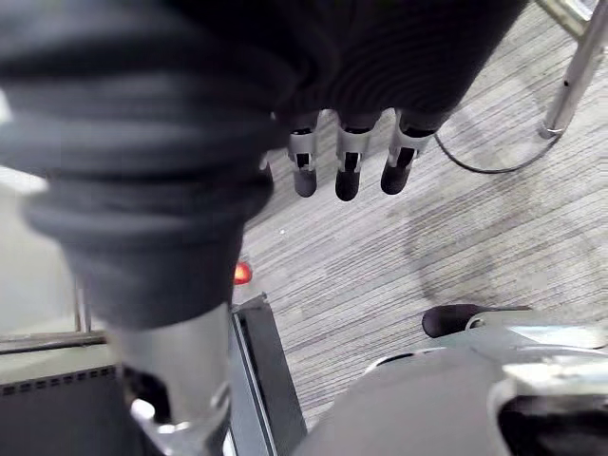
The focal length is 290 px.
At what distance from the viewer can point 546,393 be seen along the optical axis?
8.6 centimetres

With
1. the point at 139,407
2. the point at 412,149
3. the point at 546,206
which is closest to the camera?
the point at 139,407

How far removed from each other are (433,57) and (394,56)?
0.011m

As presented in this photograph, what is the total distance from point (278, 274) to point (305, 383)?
9.58 inches

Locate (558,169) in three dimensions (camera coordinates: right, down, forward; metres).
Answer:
(0.467, -0.124, 0.507)

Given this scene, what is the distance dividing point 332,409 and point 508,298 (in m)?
0.553

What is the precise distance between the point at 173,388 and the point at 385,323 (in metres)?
0.566

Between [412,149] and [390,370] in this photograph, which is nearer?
[390,370]

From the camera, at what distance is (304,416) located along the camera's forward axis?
611 millimetres

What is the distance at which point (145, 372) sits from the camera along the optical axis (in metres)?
0.064

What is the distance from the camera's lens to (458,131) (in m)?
0.574

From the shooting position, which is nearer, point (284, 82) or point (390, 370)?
point (284, 82)

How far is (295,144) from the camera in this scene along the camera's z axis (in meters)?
0.138

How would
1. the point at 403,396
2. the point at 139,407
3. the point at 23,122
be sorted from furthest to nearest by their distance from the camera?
the point at 403,396
the point at 139,407
the point at 23,122

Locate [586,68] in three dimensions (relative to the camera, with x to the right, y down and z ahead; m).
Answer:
(0.399, -0.235, 0.381)

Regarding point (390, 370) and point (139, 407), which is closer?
point (139, 407)

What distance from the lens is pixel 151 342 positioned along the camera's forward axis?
0.201 ft

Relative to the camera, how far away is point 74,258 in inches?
2.08

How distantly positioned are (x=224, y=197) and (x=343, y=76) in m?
0.044

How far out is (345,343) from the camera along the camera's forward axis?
599 millimetres

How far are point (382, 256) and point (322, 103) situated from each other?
1.796 ft

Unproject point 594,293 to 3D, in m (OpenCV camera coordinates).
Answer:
(0.492, 0.089, 0.465)

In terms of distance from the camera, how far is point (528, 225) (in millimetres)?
512
